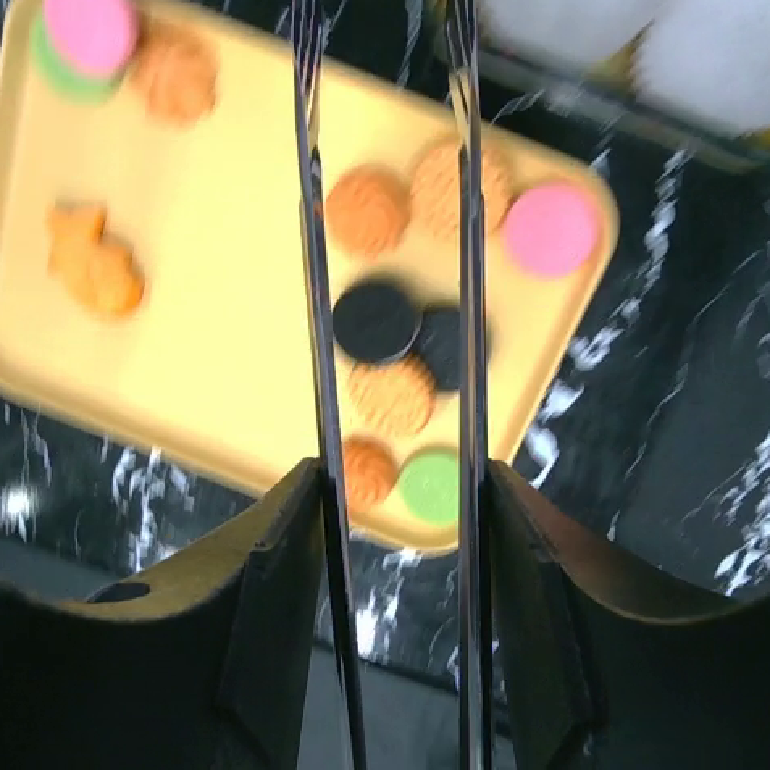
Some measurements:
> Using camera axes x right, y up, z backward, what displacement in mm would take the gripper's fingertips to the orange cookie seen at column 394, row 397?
(-6, 15, -174)
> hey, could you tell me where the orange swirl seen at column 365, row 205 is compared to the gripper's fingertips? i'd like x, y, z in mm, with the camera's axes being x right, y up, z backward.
(-19, 107, -152)
